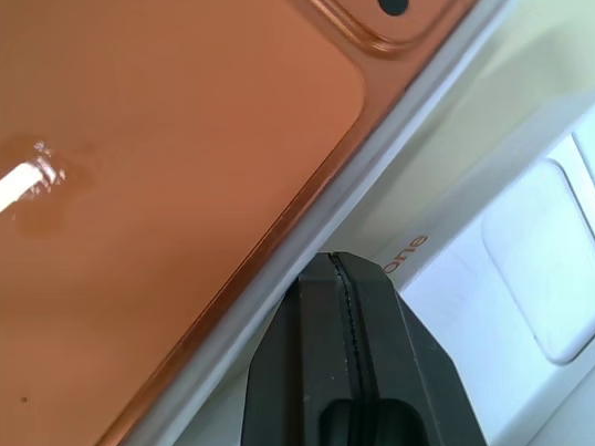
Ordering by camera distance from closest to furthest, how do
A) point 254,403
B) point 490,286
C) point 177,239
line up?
point 254,403 < point 177,239 < point 490,286

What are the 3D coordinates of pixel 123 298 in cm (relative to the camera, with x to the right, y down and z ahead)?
(-3.1, 1.4, 7.7)

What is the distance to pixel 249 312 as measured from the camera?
0.263 feet

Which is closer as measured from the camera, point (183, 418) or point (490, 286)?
point (183, 418)

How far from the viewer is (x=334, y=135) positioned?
87mm

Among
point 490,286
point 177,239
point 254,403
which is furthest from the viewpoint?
point 490,286

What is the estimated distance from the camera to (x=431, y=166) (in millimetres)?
121

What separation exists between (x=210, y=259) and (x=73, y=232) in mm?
25

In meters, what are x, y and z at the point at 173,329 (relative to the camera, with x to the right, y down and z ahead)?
(-0.023, 0.019, 0.079)

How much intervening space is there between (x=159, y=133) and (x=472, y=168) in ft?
0.290

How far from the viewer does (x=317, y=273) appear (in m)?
0.078

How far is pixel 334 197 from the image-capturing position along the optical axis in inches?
3.35

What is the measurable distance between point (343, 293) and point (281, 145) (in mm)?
31

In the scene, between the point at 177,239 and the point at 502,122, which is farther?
the point at 502,122

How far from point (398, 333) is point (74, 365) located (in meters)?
0.056

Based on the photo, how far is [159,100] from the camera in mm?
81

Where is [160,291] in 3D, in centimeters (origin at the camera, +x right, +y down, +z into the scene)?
(-2.5, 1.3, 7.9)

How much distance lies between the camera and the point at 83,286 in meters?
0.076

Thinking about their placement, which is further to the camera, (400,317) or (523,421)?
(523,421)

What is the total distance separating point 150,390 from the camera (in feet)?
0.252

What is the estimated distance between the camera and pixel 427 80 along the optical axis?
9.0 cm

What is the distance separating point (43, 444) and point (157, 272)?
0.115ft

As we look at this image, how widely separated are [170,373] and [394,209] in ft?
0.232
